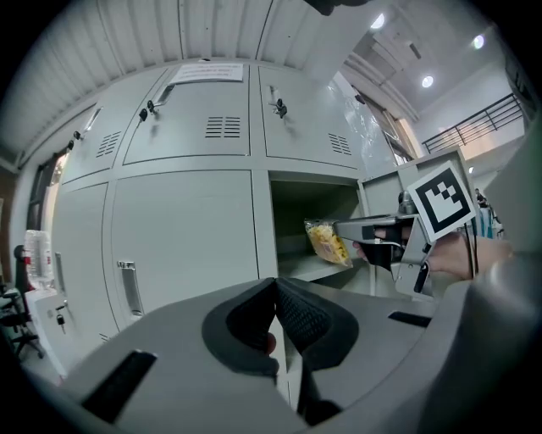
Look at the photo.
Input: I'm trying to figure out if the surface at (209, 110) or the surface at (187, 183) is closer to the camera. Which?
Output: the surface at (187, 183)
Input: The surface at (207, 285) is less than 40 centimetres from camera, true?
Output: yes
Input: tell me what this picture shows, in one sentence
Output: a fisheye view of a wall of pale metal lockers, with one open and a gripper on the right holding a small bag of yellow stuff in front of it.
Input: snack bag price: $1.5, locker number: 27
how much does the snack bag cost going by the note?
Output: $1.5
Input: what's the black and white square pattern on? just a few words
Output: on the gripper at the right
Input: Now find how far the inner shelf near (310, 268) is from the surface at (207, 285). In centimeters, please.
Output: 23.5 centimetres
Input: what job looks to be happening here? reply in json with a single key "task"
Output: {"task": "moving a snack bag into or out of an open locker with a hand-held gripper"}
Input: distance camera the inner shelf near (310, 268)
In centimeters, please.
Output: 29.8 centimetres
